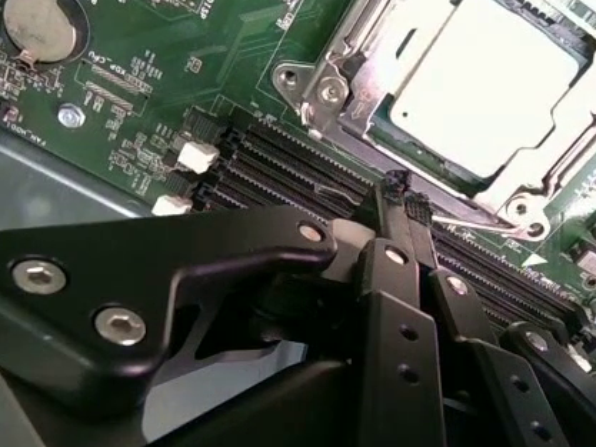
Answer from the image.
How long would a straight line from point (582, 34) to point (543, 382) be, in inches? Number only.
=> 3.9
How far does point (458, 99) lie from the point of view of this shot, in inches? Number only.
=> 6.2
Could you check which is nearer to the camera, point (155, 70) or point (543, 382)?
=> point (543, 382)
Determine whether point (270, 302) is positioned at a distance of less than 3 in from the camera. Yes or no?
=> no
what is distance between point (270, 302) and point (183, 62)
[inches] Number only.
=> 3.7
